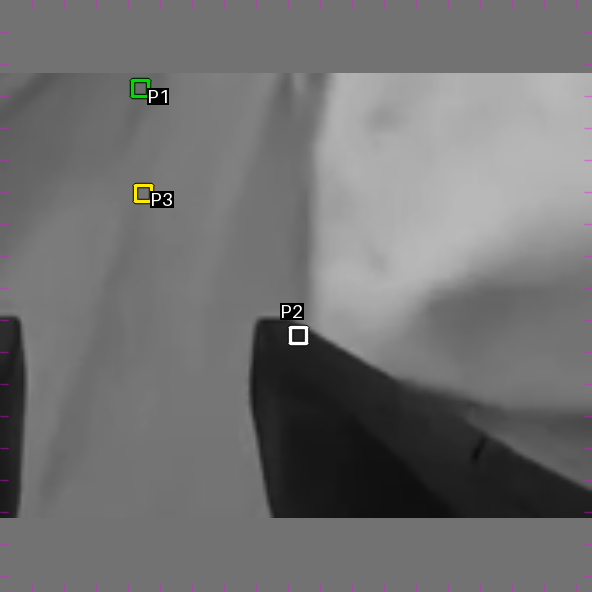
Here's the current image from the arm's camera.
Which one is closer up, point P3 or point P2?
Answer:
Point P2.
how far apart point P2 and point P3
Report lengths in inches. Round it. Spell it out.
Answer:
Eight inches.
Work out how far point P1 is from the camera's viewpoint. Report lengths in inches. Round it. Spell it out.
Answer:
Twelve inches.
